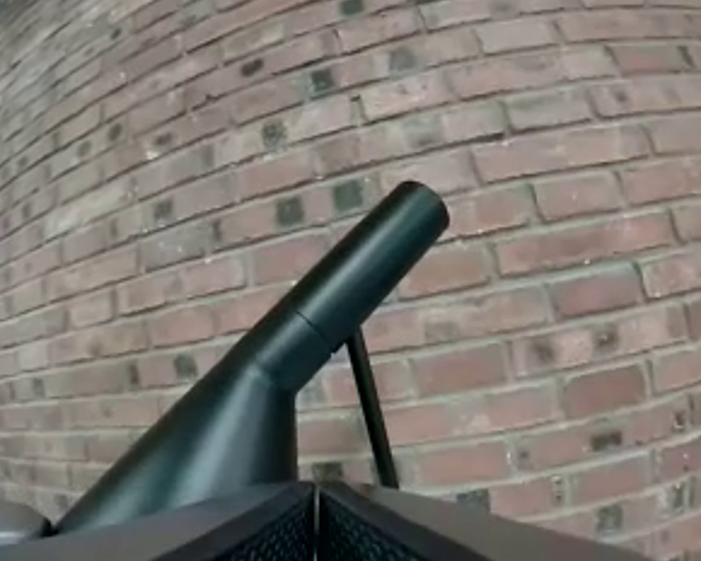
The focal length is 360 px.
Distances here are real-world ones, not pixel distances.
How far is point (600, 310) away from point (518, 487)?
23.6cm

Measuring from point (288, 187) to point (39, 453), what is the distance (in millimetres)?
700

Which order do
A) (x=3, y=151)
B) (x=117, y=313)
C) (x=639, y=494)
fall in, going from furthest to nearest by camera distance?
(x=3, y=151) > (x=117, y=313) > (x=639, y=494)

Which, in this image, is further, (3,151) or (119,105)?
(3,151)

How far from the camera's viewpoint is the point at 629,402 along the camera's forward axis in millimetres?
377

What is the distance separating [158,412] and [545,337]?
542 millimetres

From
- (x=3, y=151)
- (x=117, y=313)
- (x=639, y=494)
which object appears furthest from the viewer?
(x=3, y=151)

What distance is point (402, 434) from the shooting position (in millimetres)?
424

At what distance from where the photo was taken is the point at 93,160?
0.549 meters

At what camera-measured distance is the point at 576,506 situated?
1.231ft

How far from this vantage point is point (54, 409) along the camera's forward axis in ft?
1.742

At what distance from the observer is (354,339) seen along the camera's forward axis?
213 mm

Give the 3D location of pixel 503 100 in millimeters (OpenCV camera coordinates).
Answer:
(200, -234, 434)

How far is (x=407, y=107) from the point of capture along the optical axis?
1.495 feet

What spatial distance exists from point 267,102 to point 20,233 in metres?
0.570

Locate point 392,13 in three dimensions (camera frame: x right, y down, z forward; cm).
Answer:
(6.5, -38.9, 46.9)

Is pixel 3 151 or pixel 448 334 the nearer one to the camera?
pixel 448 334

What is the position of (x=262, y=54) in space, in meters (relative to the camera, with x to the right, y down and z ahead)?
(-0.131, -0.346, 0.501)

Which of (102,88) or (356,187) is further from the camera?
(102,88)

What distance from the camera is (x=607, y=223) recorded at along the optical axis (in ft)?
1.313

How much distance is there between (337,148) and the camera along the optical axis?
0.468 metres

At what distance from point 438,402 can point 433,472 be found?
0.294ft

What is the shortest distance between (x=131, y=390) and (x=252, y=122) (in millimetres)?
448
